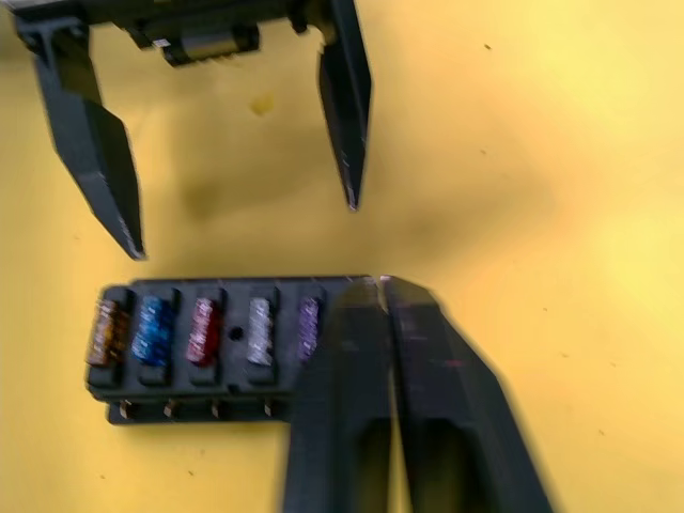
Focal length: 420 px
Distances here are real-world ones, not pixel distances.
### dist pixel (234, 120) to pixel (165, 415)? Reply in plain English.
The distance of pixel (234, 120) from pixel (165, 415) is about 12.4 cm.

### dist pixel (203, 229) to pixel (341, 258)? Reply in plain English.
The distance of pixel (203, 229) from pixel (341, 258) is about 5.6 cm.

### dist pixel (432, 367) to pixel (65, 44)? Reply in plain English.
The distance of pixel (432, 367) from pixel (65, 44) is about 14.0 cm.

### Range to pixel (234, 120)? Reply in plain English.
Pixel (234, 120) has a depth from the camera of 18.7 cm.

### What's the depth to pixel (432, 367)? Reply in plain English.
In camera coordinates, pixel (432, 367) has a depth of 6.7 cm.

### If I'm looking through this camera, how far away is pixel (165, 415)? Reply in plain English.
From where the picture was taken, pixel (165, 415) is about 13.3 cm away.

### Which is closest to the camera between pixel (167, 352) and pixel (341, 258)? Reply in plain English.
In the depth comparison of pixel (167, 352) and pixel (341, 258), the closer one is pixel (167, 352).

